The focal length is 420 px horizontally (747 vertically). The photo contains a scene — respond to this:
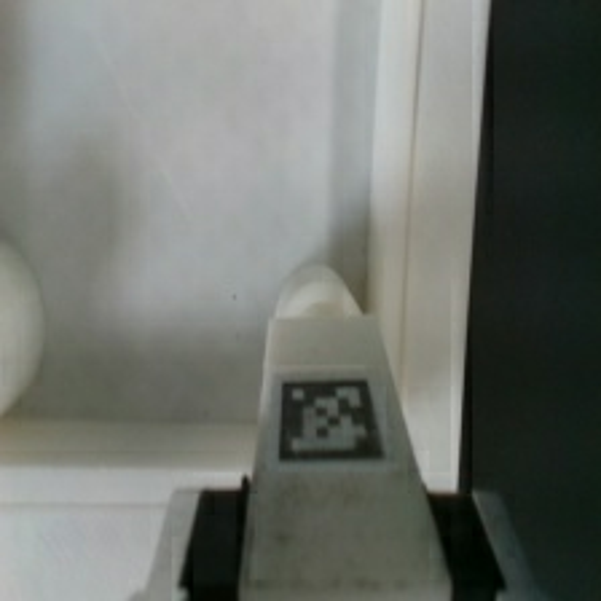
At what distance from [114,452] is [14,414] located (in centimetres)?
4.1

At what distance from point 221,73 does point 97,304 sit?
0.207 ft

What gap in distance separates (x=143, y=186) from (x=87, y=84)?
2.6 centimetres

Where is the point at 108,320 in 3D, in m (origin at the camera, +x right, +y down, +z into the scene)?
(-0.070, 0.005, 0.151)

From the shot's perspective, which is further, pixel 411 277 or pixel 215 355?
pixel 215 355

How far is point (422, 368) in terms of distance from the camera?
0.449 feet

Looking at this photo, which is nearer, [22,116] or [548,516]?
[22,116]

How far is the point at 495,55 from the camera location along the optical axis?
0.158 metres

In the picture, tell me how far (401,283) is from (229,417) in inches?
2.72

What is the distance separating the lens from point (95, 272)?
0.489ft

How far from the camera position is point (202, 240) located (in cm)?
15.2

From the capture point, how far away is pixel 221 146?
149 millimetres

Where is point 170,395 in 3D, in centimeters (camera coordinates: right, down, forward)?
(-4.9, 2.1, 15.5)

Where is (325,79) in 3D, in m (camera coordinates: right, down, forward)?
(0.007, -0.043, 0.150)

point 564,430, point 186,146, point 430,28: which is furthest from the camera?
point 564,430

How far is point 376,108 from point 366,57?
1.1 cm

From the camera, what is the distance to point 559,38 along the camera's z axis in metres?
0.160

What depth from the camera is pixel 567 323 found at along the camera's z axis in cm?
17.1

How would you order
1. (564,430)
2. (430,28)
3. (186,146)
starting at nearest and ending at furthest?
(430,28), (186,146), (564,430)

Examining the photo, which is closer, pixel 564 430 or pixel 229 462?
pixel 229 462

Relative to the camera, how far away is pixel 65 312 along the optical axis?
149 millimetres

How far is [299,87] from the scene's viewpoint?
150 millimetres

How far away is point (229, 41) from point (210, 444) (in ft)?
0.256
